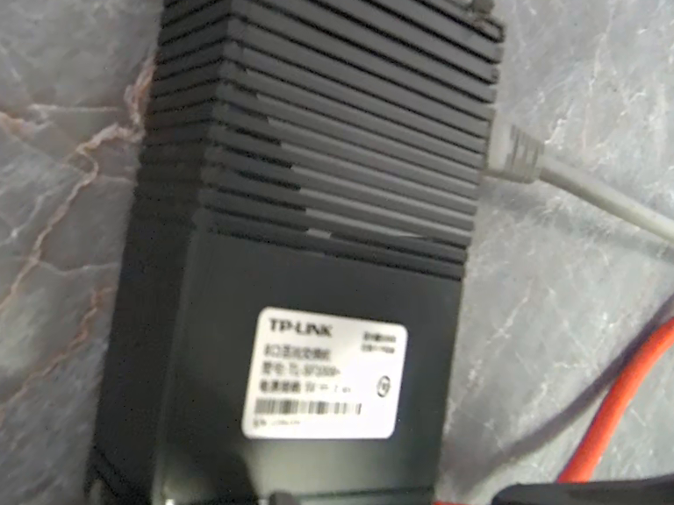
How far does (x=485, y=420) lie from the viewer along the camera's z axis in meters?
0.191

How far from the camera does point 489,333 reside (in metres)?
0.189

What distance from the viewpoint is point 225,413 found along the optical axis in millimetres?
94

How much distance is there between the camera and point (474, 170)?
0.128 m

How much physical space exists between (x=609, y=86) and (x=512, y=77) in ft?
0.177

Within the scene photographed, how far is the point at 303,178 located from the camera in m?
0.100

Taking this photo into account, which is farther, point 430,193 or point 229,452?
point 430,193

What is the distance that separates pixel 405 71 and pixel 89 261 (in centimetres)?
6.6

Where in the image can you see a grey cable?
(512, 152)

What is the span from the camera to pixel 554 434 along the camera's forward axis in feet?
0.712

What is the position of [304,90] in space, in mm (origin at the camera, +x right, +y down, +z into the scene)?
(-6, -25, 98)

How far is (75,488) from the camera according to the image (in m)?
0.104

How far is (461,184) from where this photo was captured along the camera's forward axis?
12.6 cm

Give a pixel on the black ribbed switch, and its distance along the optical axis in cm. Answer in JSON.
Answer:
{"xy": [304, 188], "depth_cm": 10.0}

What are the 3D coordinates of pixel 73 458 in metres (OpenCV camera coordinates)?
(-0.048, 0.035, 0.103)

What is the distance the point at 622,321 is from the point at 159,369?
7.64 inches

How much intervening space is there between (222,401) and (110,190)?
0.134ft

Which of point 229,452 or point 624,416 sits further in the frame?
point 624,416

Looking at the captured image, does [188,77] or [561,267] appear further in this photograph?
[561,267]
